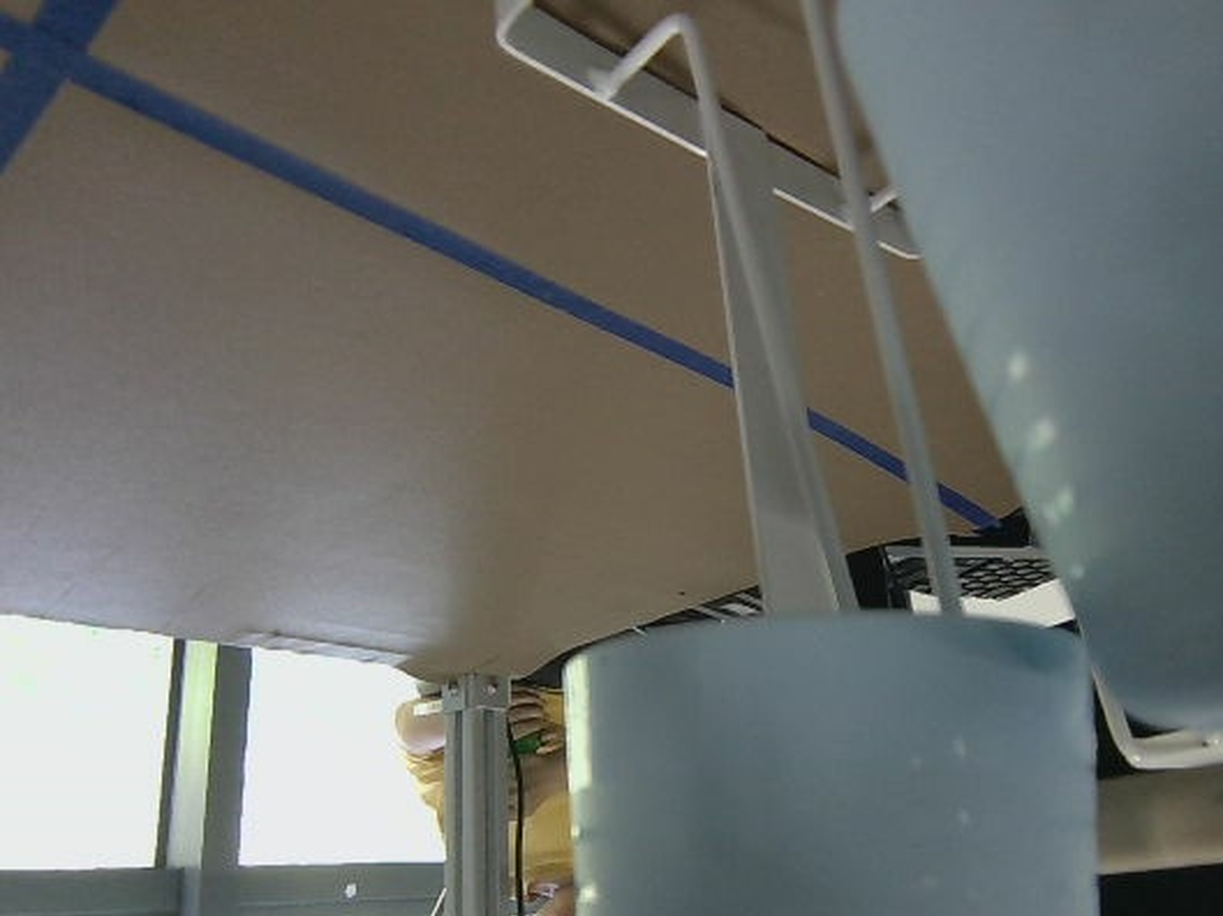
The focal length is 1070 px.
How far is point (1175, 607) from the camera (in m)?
0.092
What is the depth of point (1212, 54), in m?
0.083
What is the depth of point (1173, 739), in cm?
20.6
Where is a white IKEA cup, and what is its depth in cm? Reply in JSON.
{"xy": [835, 810], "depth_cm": 10.5}
